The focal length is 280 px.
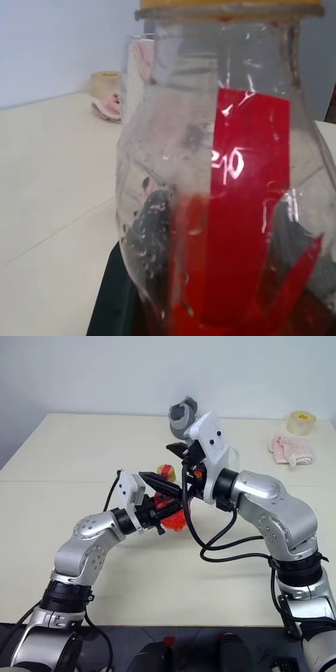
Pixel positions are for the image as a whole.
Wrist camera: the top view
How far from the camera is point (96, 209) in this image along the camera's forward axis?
29.9cm

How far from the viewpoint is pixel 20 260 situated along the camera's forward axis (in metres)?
0.24

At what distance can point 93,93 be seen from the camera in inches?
26.44

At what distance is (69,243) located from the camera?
0.26 meters

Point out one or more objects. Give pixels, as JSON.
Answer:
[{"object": "bottle", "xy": [231, 182]}]

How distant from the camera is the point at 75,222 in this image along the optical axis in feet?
0.92

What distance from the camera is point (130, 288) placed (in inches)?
2.46
